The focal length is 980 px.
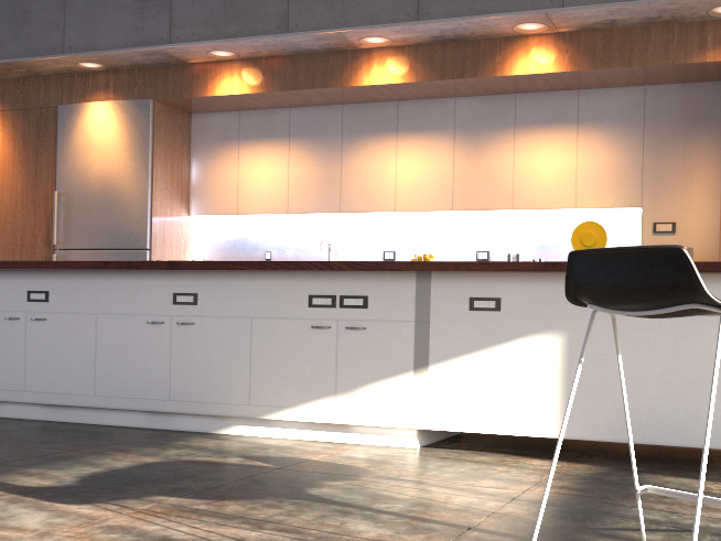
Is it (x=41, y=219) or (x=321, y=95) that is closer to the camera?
(x=321, y=95)

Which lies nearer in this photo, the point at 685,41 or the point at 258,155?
the point at 685,41

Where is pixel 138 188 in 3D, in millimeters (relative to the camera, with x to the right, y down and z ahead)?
(-1837, -670, 8192)

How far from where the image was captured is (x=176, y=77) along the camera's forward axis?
8160 millimetres

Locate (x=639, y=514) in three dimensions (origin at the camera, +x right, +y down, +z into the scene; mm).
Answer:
(689, 600, 2356)

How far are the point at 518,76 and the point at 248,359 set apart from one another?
3100mm

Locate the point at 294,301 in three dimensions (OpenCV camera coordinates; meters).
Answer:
(-0.35, 0.17, 5.27)

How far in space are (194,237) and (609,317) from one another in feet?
16.3

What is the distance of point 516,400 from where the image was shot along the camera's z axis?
4771mm

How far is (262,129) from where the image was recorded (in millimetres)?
8445

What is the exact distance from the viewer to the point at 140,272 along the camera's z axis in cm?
567

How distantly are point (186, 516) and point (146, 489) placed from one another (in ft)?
1.73

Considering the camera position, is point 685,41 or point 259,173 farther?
point 259,173

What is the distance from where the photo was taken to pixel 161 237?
27.2ft

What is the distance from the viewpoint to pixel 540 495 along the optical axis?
12.2ft

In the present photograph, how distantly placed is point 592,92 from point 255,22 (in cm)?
256

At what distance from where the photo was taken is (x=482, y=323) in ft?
15.9

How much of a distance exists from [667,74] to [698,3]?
0.73 m

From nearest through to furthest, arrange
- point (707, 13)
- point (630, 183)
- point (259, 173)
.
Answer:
1. point (707, 13)
2. point (630, 183)
3. point (259, 173)

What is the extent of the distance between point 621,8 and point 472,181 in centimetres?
184

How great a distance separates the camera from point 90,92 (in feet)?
27.8

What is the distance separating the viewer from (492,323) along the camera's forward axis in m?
4.84

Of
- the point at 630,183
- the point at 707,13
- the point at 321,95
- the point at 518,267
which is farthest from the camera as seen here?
the point at 321,95
